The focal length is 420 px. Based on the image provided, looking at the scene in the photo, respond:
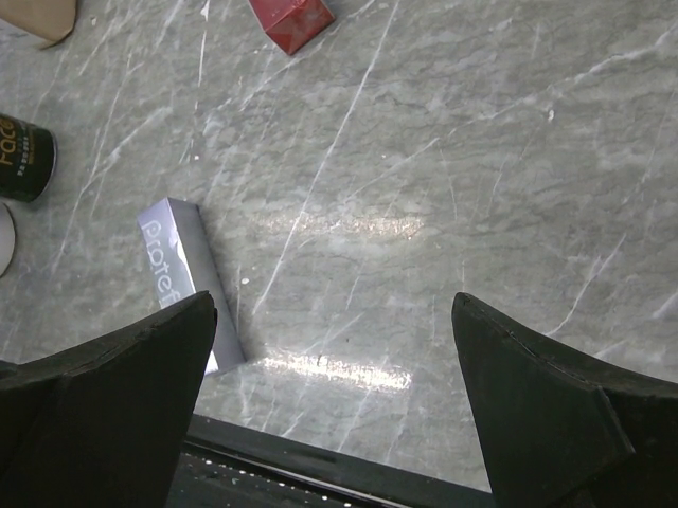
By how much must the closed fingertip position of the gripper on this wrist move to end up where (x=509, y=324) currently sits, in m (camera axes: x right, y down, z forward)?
(0.048, 0.001, -0.039)

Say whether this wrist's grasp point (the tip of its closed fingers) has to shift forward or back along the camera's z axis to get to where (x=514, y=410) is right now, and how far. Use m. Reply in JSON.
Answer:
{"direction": "back", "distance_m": 0.055}

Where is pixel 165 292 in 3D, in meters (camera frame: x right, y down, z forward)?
(-0.166, 0.037, 0.379)

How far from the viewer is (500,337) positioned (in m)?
0.102

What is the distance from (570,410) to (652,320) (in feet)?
0.851

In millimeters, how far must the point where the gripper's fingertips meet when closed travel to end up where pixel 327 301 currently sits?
212

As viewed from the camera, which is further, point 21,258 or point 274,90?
point 21,258

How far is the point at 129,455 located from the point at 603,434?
94 mm

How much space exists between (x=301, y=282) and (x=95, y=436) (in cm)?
29.0

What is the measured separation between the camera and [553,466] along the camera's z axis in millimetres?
76

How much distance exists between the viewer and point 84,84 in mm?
505

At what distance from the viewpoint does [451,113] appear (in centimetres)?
33.2

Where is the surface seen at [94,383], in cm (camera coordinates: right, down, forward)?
(-4.9, 2.6, 8.0)

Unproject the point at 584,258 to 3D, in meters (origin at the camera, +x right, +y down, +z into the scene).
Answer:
(0.166, 0.005, 0.289)

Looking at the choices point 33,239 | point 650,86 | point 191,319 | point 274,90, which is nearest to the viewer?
point 191,319

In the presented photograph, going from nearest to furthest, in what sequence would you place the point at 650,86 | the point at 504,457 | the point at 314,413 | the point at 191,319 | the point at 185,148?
the point at 504,457, the point at 191,319, the point at 650,86, the point at 314,413, the point at 185,148

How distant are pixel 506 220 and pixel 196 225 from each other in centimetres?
28.3

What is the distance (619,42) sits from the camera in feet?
0.956

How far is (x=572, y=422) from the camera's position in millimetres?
70

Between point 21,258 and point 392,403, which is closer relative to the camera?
point 392,403

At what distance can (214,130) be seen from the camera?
0.422 meters

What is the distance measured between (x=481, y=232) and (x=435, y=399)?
0.133 m

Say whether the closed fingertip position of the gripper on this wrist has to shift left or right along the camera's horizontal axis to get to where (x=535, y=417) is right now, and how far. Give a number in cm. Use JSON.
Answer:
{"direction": "right", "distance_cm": 4.3}

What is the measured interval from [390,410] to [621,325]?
0.177 meters

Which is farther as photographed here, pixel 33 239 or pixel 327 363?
pixel 33 239

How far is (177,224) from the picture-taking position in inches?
15.11

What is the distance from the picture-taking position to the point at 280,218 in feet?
1.261
